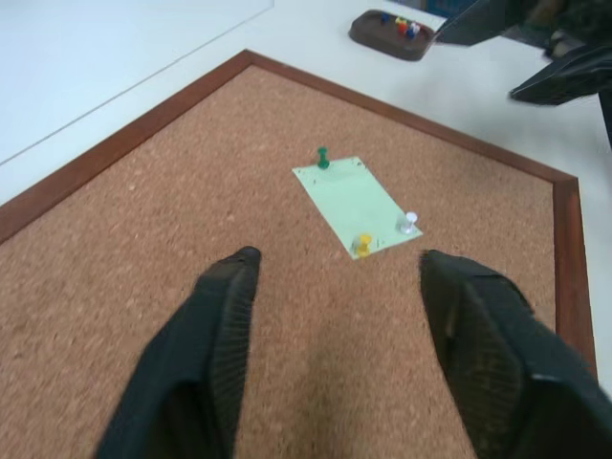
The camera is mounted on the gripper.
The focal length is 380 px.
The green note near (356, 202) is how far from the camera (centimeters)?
Approx. 22.8cm
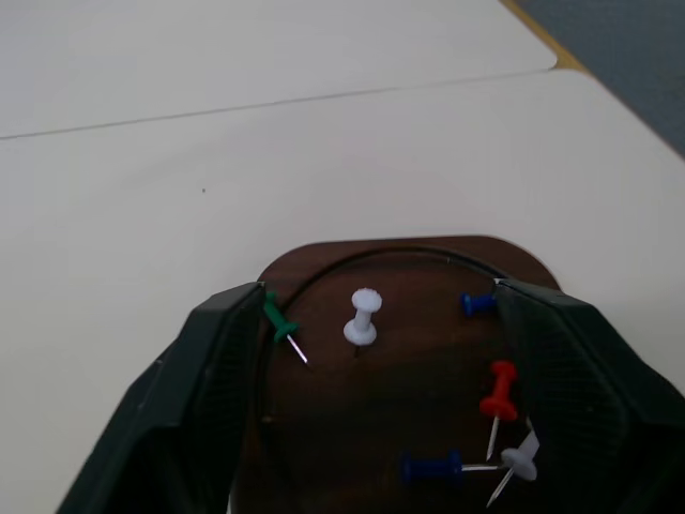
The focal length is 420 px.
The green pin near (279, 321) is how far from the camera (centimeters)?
Approx. 14.7cm
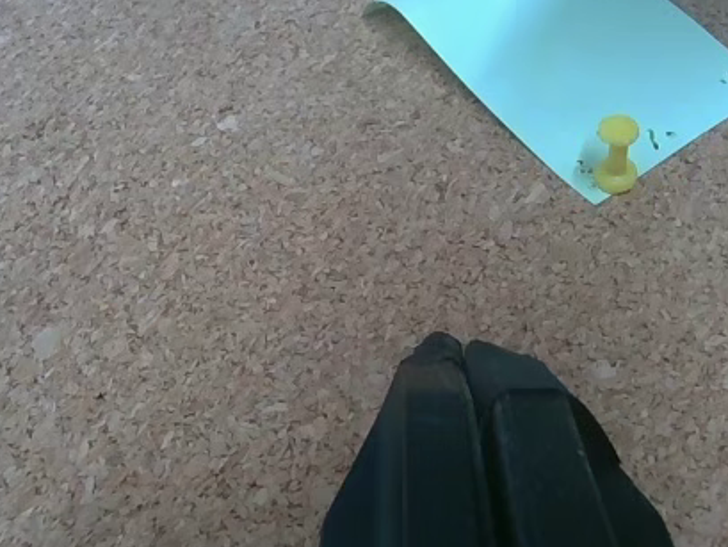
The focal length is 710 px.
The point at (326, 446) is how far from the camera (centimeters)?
Approx. 10.1cm
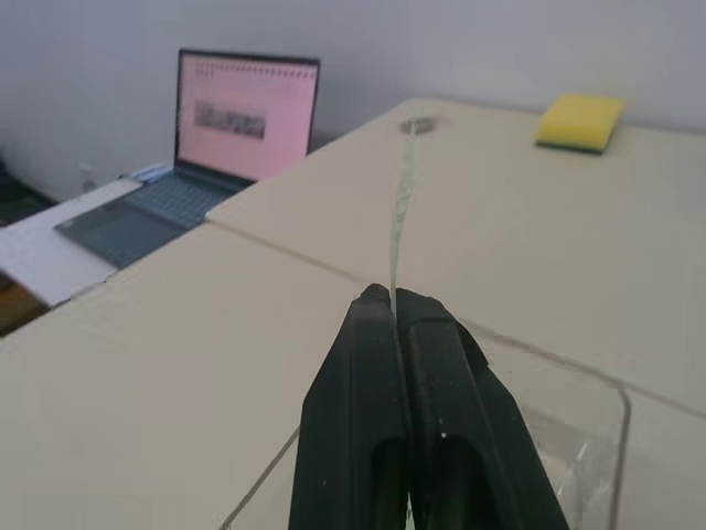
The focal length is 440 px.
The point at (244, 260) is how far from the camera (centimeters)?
Approx. 42.5cm
